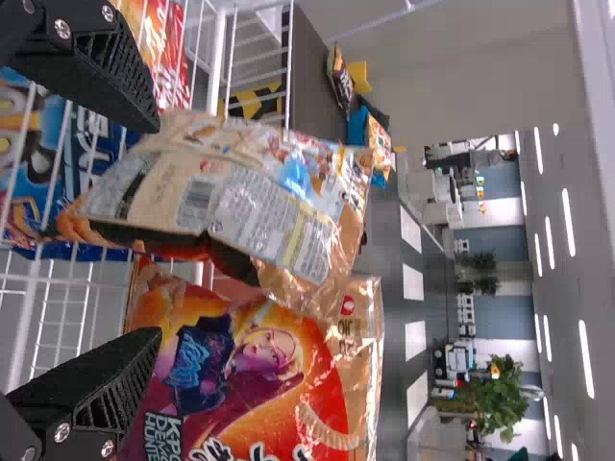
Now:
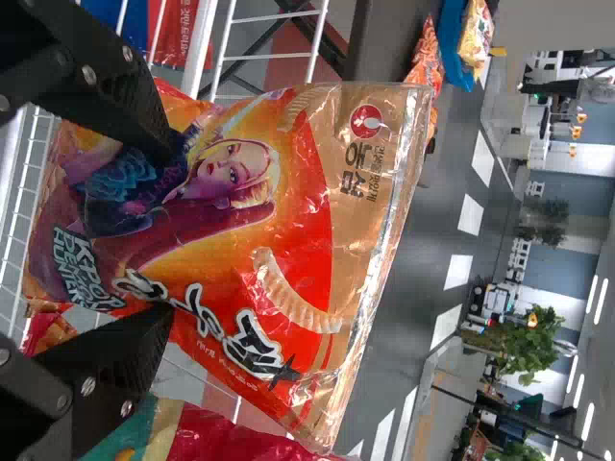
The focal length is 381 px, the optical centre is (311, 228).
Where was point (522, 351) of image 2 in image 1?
[495, 407]
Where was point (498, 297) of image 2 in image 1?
[458, 356]
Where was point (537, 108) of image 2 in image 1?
[443, 178]
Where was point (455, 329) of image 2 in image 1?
[428, 399]
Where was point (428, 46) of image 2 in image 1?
hidden
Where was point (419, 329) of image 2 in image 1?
[392, 409]
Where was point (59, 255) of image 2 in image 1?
[149, 434]
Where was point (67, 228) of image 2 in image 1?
[160, 412]
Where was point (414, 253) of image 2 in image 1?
hidden
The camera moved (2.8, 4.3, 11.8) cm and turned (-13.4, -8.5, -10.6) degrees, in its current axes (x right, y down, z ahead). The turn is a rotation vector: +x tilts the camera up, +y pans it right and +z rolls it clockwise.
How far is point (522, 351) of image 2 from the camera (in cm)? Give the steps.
Match in image 1: (495, 407)
Lens distortion: small
Without the rotation = (495, 407) rotated by (13.4, 8.5, 10.6) degrees = (521, 351)
Shift in x = 521 - 522 = -1 px, too small to triangulate
Depth by eye ≈ 601.0 cm
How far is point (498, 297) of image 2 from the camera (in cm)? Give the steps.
Match in image 1: (458, 356)
Lens distortion: small
Without the rotation = (458, 356) rotated by (13.4, 8.5, 10.6) degrees = (497, 298)
Shift in x = 497 - 498 = -1 px, too small to triangulate
Depth by eye ≈ 640.2 cm
